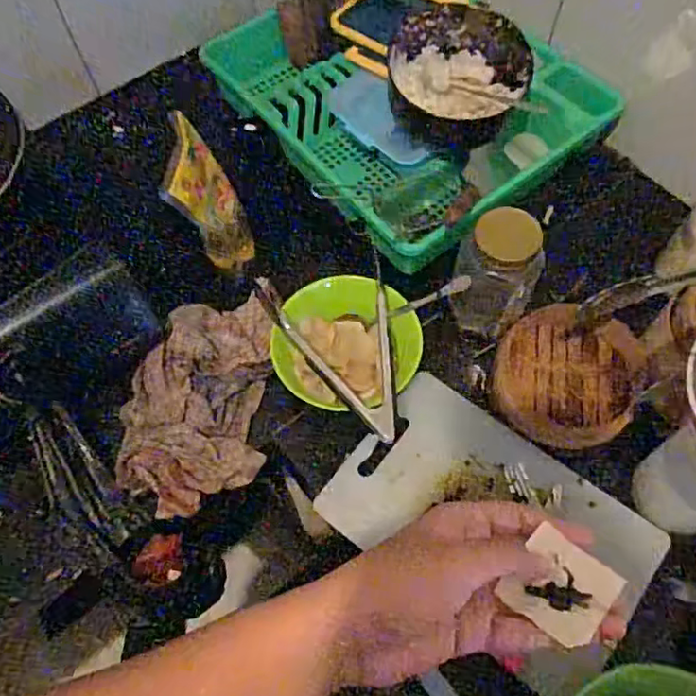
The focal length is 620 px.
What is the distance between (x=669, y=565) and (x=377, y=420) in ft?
0.998

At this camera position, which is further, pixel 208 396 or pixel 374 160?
pixel 374 160

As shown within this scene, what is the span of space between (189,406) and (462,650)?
0.399 metres

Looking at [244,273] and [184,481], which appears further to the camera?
[244,273]

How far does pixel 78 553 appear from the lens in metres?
0.591

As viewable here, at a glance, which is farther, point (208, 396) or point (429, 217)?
point (429, 217)

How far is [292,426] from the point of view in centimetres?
65.5

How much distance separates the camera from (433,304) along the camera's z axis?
673mm

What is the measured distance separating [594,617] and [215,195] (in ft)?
1.703

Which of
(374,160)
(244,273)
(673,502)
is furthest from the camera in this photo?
(374,160)

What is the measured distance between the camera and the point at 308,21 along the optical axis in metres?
0.843

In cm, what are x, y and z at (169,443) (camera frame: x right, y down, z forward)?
(-18.0, 9.6, 62.5)

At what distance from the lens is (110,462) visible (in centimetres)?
62.7

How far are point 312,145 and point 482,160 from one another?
0.216 meters

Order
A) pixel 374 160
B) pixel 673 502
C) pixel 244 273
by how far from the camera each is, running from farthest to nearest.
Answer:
1. pixel 374 160
2. pixel 244 273
3. pixel 673 502

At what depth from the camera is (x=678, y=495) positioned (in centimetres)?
59.0

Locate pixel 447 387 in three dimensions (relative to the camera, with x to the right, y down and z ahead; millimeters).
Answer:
(108, 42, 671)

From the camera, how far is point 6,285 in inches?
23.63

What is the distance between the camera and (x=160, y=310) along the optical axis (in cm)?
68.7

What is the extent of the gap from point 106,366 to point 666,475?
57.6cm

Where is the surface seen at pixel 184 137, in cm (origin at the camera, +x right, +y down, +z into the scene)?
(-15.9, -20.5, 60.2)

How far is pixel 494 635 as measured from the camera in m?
0.347

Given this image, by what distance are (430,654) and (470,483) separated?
287 mm
